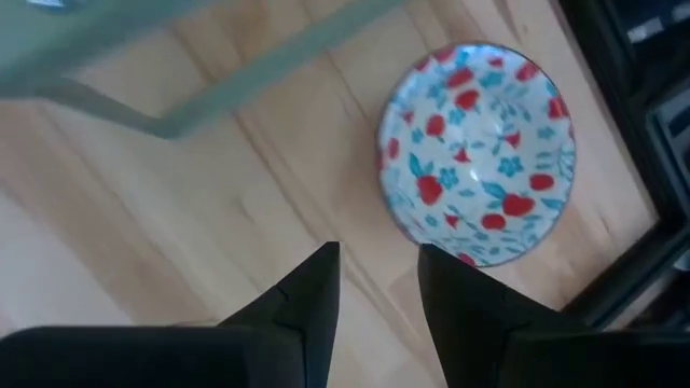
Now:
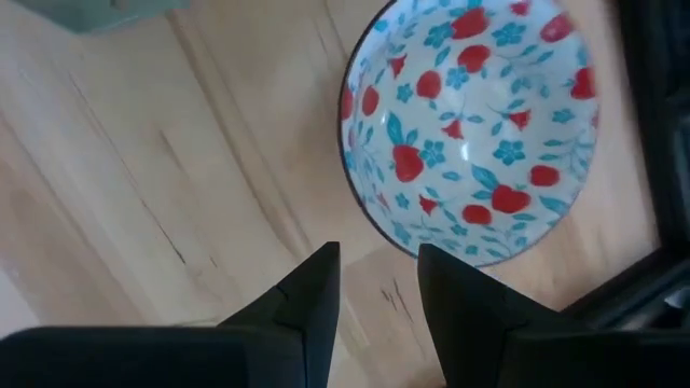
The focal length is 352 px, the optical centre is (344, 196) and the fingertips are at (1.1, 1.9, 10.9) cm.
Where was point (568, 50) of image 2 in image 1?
[539, 85]
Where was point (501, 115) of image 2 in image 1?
[498, 139]
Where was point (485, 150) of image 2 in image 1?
[490, 168]
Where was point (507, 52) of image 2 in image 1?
[492, 92]
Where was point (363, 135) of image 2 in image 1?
[393, 176]
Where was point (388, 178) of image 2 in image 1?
[417, 204]
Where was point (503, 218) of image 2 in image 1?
[514, 221]
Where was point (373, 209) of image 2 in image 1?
[412, 233]
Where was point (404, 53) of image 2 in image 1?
[413, 107]
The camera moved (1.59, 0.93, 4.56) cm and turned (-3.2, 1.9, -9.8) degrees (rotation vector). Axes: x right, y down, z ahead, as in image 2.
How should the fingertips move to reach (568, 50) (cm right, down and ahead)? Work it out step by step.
In image 1: (539, 85)
Lens distortion: small
Without the rotation = (539, 85) rotated by (3.2, -1.9, 9.8) degrees = (545, 99)
Disparity in y = 99 - 50 = 49 px
Pixels from centre = 99 - 196 = -97 px
Depth = (focal length × move down - pixels from centre × move ahead) / disparity = (352 × 0.93 - (-97) × 4.56) / 49 = (327.36 - (-442.32)) / 49 = 769.68 / 49 = 15.7 cm
Right of the camera = (x - centre x) × depth / focal length = (568 - 344) × 15.7 / 352 = 10.0 cm
Down from the camera = (y - centre y) × depth / focal length = (50 - 196) × 15.7 / 352 = -6.5 cm
Offset = (right, down, depth) - fingertips = (10.0, -6.5, 15.7) - (1.1, 1.9, 10.9) = (8.9, -8.4, 4.8) cm
Between the fingers? no
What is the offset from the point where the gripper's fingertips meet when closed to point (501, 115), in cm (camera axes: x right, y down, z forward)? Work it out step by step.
In image 1: (498, 139)
Lens distortion: small
Without the rotation = (498, 139) rotated by (3.2, -1.9, 9.8) degrees = (495, 146)
Disparity in y = 146 - 115 = 31 px
Pixels from centre = 146 - 196 = -50 px
Depth = (focal length × move down - pixels from centre × move ahead) / disparity = (352 × 0.93 - (-50) × 4.56) / 31 = (327.36 - (-228)) / 31 = 555.36 / 31 = 17.9 cm
Right of the camera = (x - centre x) × depth / focal length = (501 - 344) × 17.9 / 352 = 8.0 cm
Down from the camera = (y - centre y) × depth / focal length = (115 - 196) × 17.9 / 352 = -4.1 cm
Offset = (right, down, depth) - fingertips = (8.0, -4.1, 17.9) - (1.1, 1.9, 10.9) = (6.9, -6.0, 7.0) cm
Between the fingers? no
